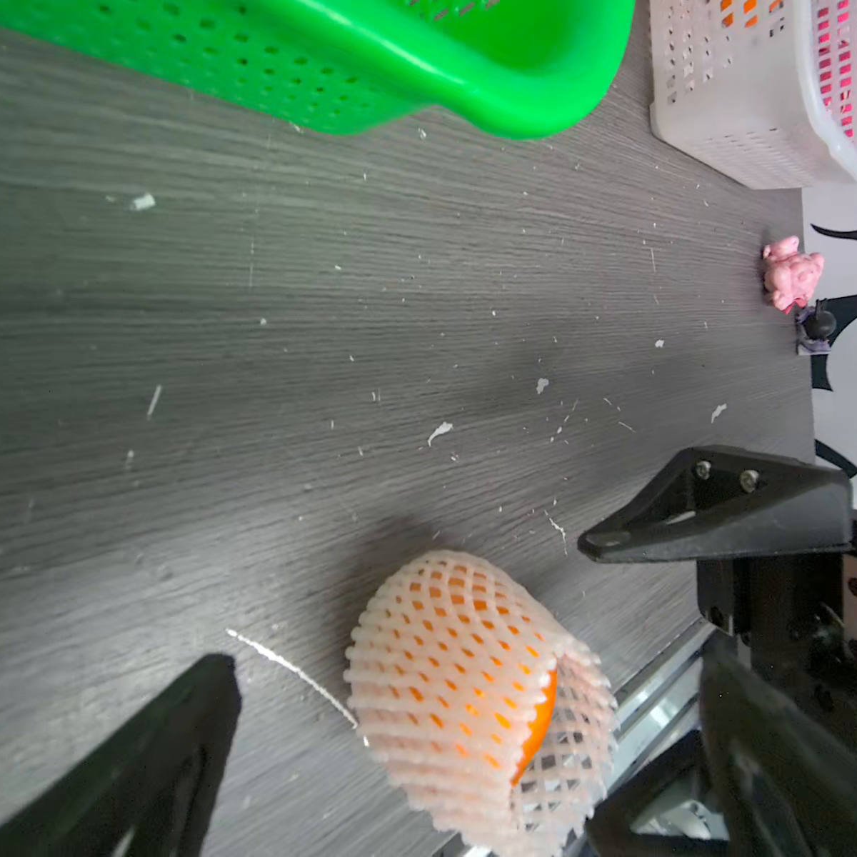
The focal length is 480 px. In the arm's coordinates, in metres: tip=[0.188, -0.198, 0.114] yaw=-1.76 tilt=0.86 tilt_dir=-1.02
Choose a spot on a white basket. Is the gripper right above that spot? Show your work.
White basket: pixel (773, 76)
Going straight down, the gripper lands at: (272, 580)
Offset right in the image ≈ 0.236 m
Offset up in the image ≈ 0.236 m
Image right, in the arm's axes = (cos(yaw), sin(yaw)) = (cos(-1.76), sin(-1.76)) = (-0.188, -0.982)
Image up, in the arm's axes = (-sin(yaw), cos(yaw)) = (0.982, -0.188)
Move = offset right × image right + offset up × image up = 0.236 × (-0.188, -0.982) + 0.236 × (0.982, -0.188) = (0.187, -0.276) m
Goal = tip + move = (0.188, -0.198) + (0.187, -0.276) = (0.375, -0.474) m
Length of the move = √(0.187² + (-0.276)²) = 0.333 m
Lined up (within 0.02 m)? 0.333 ≥ 0.02, so no
